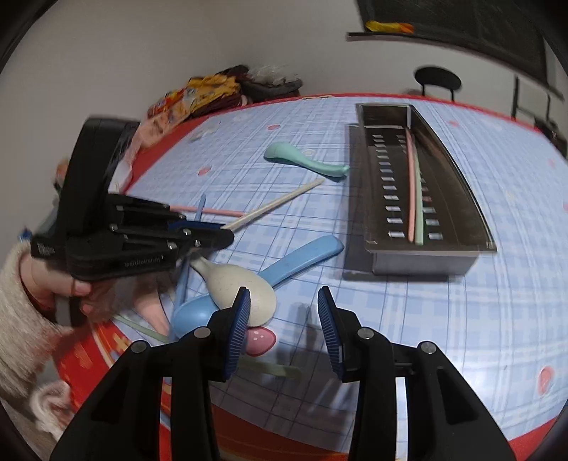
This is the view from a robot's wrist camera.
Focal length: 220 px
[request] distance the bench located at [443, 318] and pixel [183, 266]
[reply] 22.9 cm
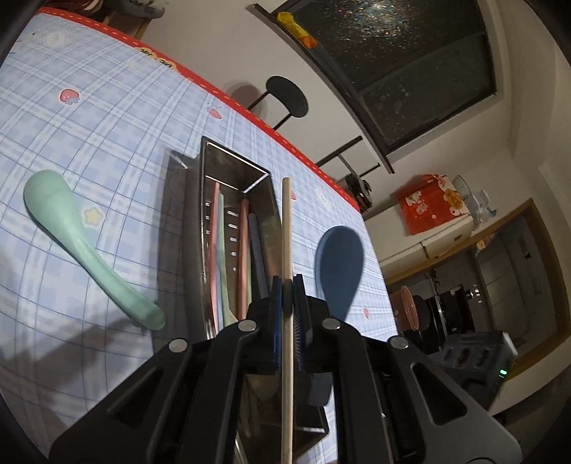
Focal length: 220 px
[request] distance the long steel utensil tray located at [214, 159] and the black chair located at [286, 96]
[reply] 84.7 cm
